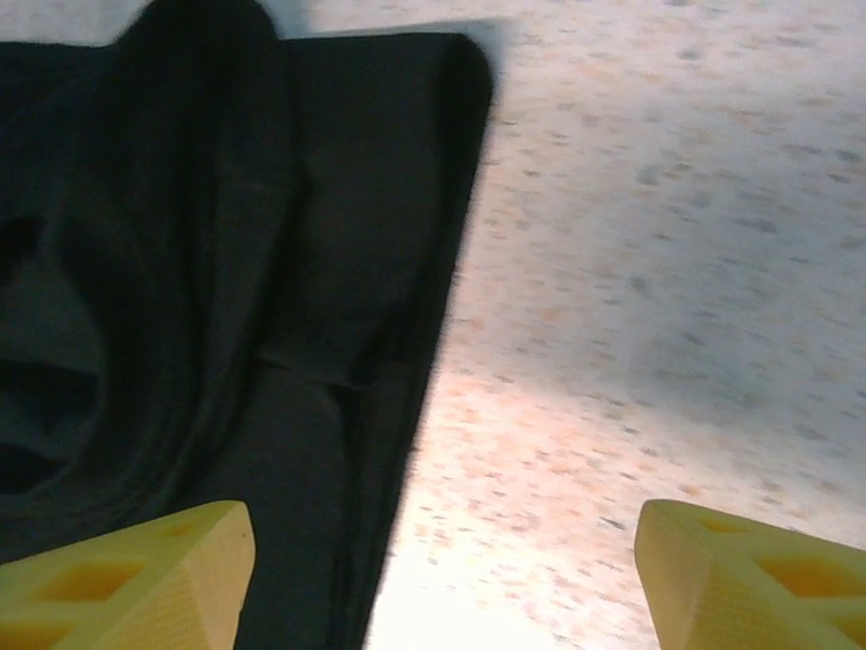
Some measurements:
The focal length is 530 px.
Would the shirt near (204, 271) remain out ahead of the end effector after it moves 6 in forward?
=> No.
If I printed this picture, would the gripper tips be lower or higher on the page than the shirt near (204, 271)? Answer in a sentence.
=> In the picture, the gripper tips appear lower than the shirt near (204, 271).
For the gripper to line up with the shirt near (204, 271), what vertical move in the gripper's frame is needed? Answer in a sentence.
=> In gripper coordinates, the vertical delta from the gripper's pointing axis to the shirt near (204, 271) is 0.4 in up.
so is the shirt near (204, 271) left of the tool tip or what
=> Yes.
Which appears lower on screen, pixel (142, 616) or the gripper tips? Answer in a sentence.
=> Pixel (142, 616) is lower in the picture.
